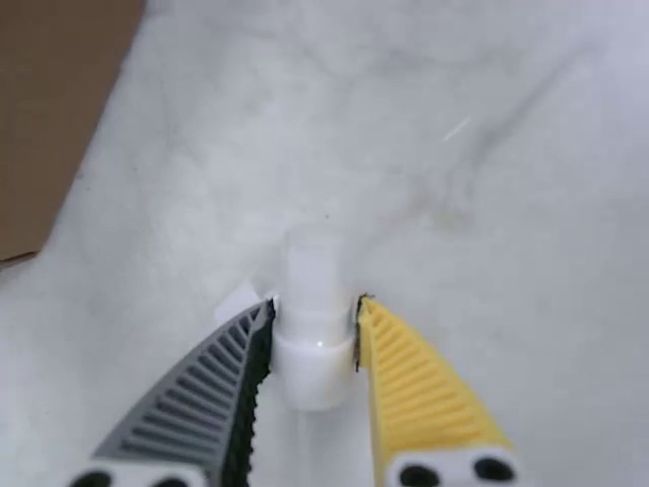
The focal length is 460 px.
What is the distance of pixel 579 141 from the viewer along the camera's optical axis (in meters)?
0.128

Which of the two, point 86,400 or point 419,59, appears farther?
point 86,400

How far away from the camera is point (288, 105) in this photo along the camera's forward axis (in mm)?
141

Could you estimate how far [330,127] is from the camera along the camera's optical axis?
0.140 m

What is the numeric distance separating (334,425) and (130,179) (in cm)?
11.0

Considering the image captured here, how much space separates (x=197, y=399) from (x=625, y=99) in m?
0.132

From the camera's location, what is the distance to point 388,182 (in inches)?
5.50

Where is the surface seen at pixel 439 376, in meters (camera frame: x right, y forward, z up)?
(0.025, 0.100, -0.029)

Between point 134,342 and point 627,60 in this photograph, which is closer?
point 627,60

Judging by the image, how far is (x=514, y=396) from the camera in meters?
0.145

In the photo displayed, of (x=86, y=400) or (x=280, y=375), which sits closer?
(x=280, y=375)

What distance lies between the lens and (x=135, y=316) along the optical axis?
0.546 feet

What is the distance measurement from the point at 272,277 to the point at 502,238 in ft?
0.241

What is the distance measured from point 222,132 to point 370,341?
8.1cm

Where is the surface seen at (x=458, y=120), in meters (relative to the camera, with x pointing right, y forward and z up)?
(0.039, 0.133, 0.036)

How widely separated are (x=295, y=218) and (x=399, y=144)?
40 millimetres

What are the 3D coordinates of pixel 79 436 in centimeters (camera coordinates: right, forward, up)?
(-9.6, 17.8, -7.4)

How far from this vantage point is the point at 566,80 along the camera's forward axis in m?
0.126

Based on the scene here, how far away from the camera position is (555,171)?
13.1 centimetres

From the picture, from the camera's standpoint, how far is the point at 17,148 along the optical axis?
0.131 meters

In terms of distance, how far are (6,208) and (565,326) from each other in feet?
0.562
